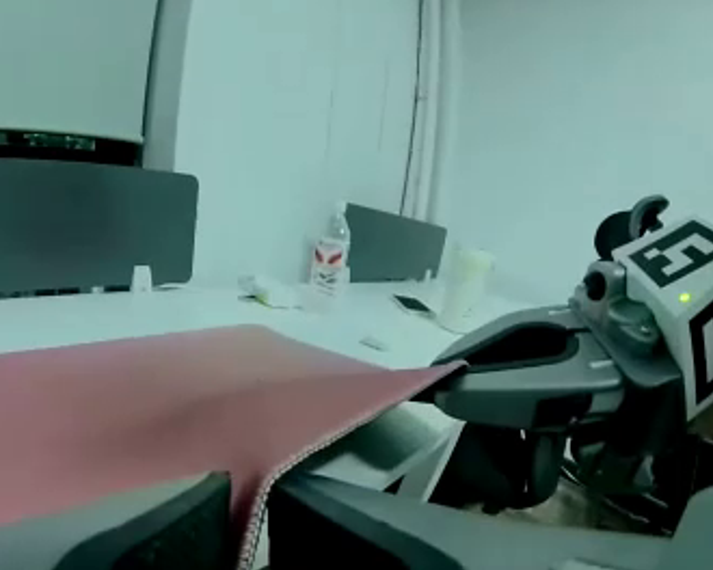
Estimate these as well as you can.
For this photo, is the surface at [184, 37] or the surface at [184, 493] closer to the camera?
surface at [184, 493]
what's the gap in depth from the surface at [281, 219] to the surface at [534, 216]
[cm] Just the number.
55.2
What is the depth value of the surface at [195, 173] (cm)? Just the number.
65.7
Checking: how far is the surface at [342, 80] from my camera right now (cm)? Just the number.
99.8
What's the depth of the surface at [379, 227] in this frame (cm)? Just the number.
110.2
